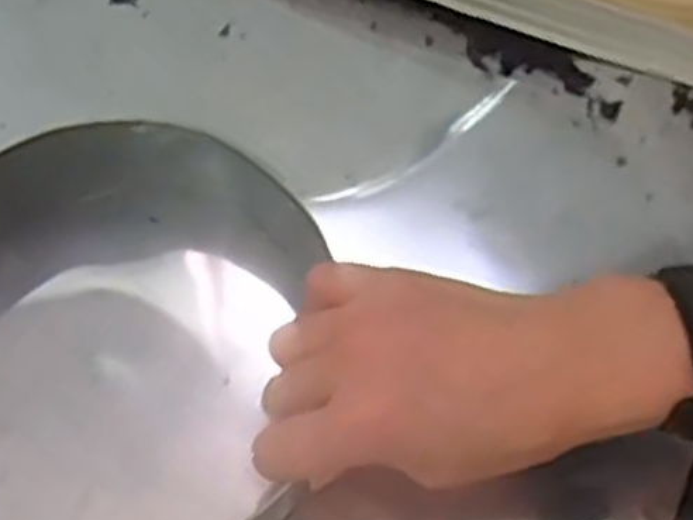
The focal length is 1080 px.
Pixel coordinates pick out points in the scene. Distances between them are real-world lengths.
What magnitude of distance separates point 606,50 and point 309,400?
26.6cm

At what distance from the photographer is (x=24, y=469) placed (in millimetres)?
436

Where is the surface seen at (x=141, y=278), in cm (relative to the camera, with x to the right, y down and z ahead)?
(-8.9, 0.8, 46.3)

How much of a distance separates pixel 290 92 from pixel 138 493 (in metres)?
0.204

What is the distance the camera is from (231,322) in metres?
0.459

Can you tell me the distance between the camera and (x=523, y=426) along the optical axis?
1.172 ft

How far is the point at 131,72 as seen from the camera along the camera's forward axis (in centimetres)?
51.7

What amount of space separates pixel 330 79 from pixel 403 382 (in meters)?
0.213

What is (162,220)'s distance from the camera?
480 mm

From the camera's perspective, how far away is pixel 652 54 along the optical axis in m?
0.532

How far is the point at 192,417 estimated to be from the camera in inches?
17.62

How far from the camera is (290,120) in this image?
1.680 feet

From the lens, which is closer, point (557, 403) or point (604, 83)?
point (557, 403)

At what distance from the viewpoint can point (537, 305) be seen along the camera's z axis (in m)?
0.367

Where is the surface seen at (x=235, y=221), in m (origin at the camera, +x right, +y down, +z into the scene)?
(-0.050, -0.017, 0.478)

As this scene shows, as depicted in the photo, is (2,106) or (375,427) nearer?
(375,427)

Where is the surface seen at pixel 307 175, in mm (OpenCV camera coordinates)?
(-18, -39, 499)

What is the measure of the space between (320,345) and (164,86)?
189 mm

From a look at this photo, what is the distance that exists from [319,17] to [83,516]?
0.269 meters

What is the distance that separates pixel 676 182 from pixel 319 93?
17.5 cm
